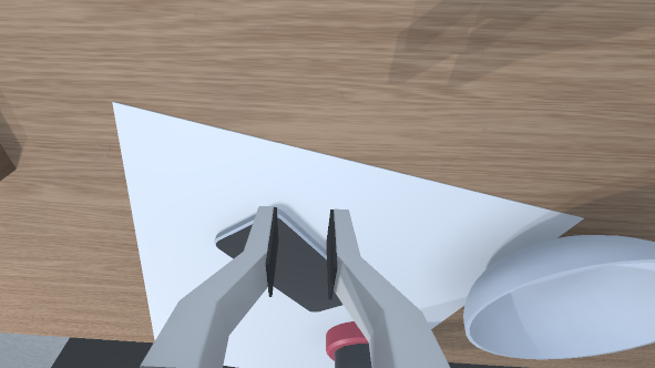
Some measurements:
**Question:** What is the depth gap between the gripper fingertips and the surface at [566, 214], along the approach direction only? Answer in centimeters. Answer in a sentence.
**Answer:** The gripper's remaining advance to be level with the surface at [566, 214] is 6.7 centimeters.

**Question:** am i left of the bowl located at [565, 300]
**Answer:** yes

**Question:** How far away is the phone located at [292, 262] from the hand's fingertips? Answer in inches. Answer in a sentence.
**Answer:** The gap between the jaw tips and the phone located at [292, 262] is about 5.4 inches.

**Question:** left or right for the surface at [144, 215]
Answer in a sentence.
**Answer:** The side of the gripper that the surface at [144, 215] is on is the left.

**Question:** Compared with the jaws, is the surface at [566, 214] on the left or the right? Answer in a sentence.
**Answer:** With respect to the fingers, the surface at [566, 214] is located on the right.

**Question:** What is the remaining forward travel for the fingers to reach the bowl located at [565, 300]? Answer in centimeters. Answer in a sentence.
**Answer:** The forward distance from the fingertips along the gripper's pointing direction to the bowl located at [565, 300] is 5.6 centimeters.

